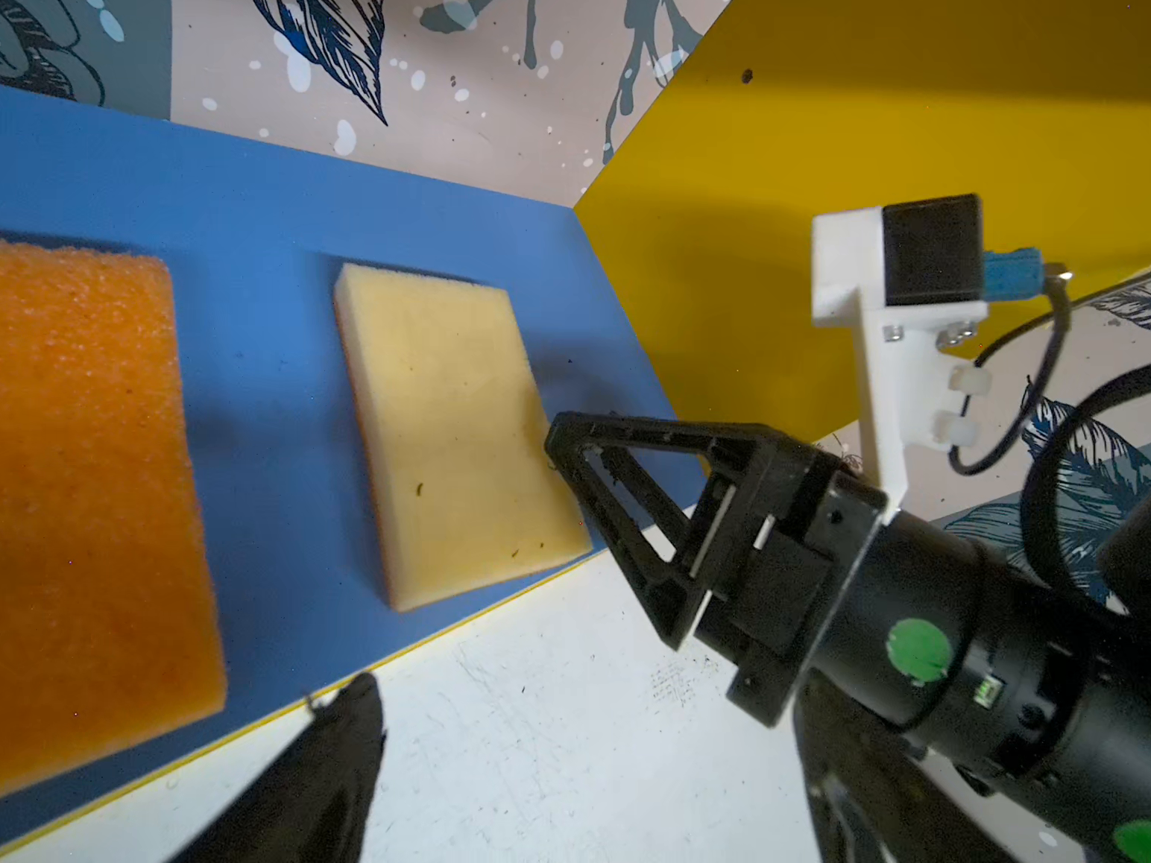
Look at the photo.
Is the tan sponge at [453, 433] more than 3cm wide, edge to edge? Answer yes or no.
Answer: Yes.
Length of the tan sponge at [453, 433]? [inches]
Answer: 4.6in.
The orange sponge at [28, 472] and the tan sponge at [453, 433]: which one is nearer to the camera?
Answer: The orange sponge.
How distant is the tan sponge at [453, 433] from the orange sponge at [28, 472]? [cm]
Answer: 10.2cm.
